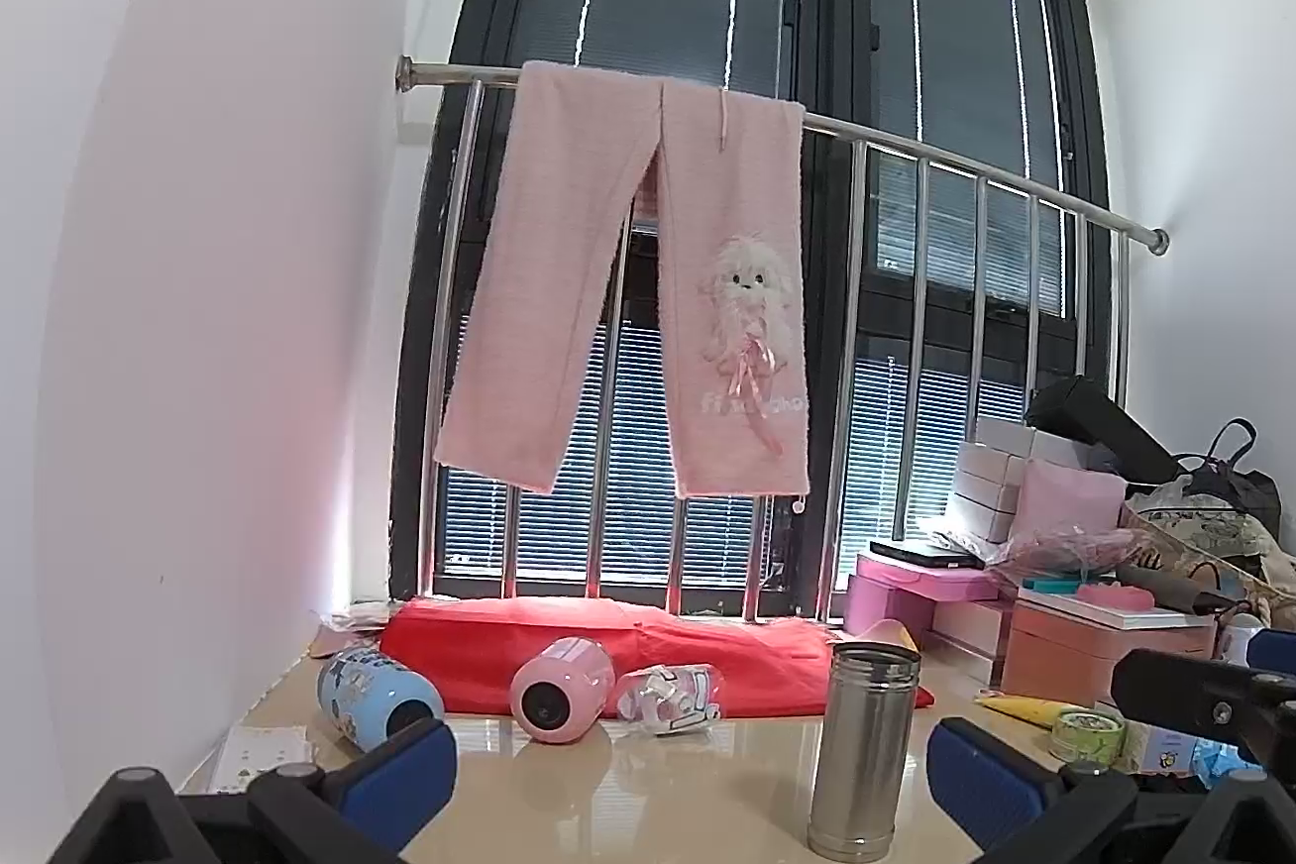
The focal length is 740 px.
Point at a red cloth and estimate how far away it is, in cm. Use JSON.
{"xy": [468, 648], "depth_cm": 85.6}
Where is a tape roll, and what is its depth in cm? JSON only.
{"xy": [1079, 732], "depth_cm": 67.2}
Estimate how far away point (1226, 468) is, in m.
1.04
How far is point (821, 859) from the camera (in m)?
0.49
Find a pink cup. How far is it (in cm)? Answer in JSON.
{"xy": [556, 693], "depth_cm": 65.4}
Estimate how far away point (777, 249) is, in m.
1.08
